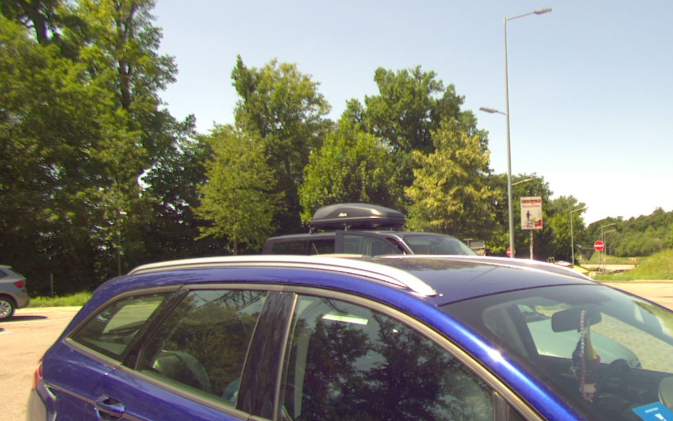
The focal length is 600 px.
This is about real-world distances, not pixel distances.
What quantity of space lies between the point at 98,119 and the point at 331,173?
41.6ft

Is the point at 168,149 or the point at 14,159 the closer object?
the point at 14,159

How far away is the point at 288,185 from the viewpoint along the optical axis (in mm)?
50857

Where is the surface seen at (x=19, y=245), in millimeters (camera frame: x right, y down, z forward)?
(-14102, 1633, 29316)

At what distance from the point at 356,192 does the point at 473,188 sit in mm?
10855

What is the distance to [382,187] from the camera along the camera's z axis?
3518 cm

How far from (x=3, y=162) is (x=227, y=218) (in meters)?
10.5

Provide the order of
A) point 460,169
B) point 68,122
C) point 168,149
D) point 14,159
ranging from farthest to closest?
point 168,149 → point 14,159 → point 68,122 → point 460,169

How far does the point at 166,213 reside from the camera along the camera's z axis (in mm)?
43428

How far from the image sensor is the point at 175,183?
147 feet

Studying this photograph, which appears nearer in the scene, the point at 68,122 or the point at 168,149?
the point at 68,122

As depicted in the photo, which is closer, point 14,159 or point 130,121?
point 14,159

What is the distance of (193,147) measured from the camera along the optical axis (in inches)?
1992

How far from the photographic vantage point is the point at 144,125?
38.0 metres

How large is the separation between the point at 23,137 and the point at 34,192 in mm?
2334

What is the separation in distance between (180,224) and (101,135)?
1182 centimetres

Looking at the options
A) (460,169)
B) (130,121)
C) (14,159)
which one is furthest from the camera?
(130,121)

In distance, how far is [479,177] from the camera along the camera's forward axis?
23876 mm

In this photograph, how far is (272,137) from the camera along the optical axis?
46624mm

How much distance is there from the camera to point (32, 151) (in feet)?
88.5

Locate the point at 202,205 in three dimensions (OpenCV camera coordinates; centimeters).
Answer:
(-706, -21, 3382)

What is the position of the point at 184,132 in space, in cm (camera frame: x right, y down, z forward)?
(-1057, -530, 4526)

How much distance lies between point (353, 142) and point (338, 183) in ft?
12.8
